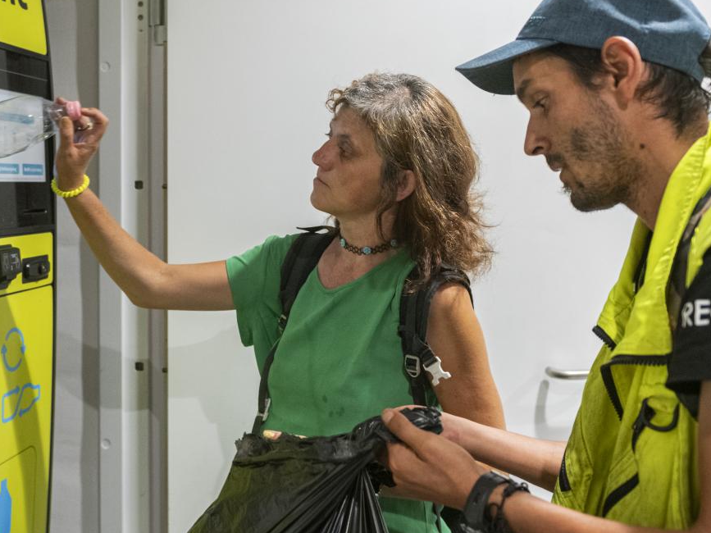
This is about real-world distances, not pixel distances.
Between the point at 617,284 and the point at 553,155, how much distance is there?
6.9 inches

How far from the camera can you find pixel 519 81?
43.1 inches

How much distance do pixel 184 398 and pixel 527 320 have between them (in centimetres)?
77

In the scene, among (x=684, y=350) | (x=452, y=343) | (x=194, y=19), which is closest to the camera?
(x=684, y=350)

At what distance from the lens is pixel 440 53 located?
74.0 inches

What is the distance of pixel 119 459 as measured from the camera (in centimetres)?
193

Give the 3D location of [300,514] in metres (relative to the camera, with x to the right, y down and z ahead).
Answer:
(-0.07, 0.32, 1.13)

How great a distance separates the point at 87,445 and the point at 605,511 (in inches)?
52.2

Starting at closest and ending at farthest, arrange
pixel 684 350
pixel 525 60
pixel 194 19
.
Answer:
pixel 684 350 < pixel 525 60 < pixel 194 19

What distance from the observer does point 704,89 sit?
1051 mm

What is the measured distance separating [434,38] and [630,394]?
3.65ft

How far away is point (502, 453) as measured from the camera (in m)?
1.23

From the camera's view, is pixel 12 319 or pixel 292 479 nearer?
pixel 292 479

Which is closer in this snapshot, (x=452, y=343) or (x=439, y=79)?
(x=452, y=343)

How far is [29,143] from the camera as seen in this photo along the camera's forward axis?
1.41 meters

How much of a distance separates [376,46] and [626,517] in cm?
120

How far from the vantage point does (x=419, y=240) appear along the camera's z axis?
145cm

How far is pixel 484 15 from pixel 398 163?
1.95ft

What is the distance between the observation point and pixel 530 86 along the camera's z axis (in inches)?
42.3

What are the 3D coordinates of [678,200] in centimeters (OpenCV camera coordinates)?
(33, -7, 94)

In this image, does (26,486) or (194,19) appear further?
(194,19)

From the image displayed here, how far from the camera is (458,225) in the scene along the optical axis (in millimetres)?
1465

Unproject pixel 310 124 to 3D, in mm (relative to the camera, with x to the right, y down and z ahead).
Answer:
(-97, -303, 1856)
